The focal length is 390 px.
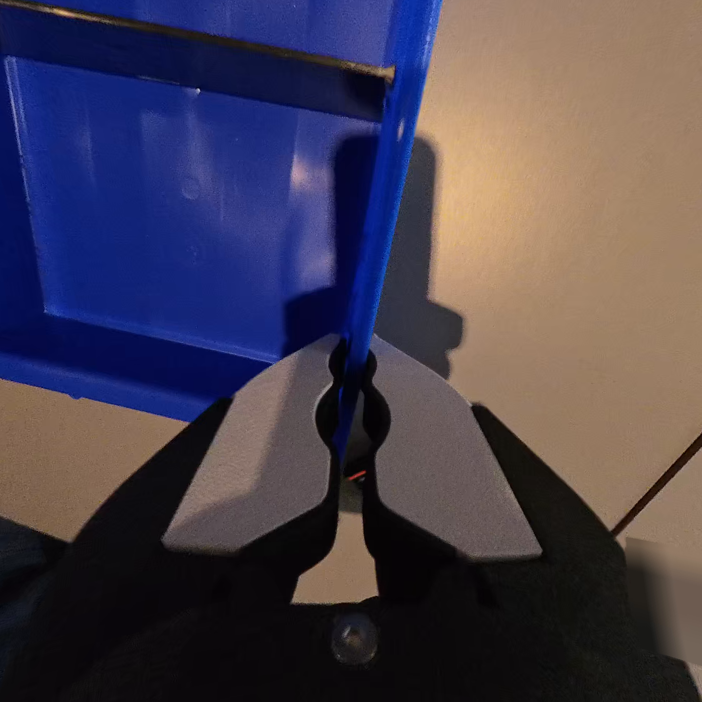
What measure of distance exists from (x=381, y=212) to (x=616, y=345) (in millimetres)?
164

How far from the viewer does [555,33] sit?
0.528ft

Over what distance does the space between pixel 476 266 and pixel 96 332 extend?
8.41 inches

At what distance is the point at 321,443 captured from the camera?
0.273 feet

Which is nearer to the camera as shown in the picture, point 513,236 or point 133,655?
point 133,655

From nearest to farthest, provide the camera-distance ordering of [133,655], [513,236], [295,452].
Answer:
[133,655] < [295,452] < [513,236]

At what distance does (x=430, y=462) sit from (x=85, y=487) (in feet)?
1.042

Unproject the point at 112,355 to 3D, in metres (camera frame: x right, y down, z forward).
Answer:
(-0.126, 0.003, 0.209)

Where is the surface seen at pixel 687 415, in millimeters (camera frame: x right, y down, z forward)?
(179, 35, 208)

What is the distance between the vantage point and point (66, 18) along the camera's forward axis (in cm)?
13.1

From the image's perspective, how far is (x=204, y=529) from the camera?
65 millimetres

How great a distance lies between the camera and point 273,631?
0.161 feet

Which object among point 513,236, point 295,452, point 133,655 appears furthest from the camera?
point 513,236

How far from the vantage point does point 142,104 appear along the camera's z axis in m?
0.189

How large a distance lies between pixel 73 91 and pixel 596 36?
0.231 meters

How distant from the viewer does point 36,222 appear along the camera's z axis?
0.216m

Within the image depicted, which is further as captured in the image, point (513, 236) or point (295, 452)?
point (513, 236)

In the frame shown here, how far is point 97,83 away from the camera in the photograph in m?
0.189

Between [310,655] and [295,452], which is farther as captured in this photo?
[295,452]

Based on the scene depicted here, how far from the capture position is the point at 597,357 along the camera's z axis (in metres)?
0.204

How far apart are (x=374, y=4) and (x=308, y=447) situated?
0.591ft

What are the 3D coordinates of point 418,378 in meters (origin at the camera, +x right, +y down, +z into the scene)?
(0.018, 0.008, 0.106)

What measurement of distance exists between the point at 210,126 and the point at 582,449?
0.260 metres
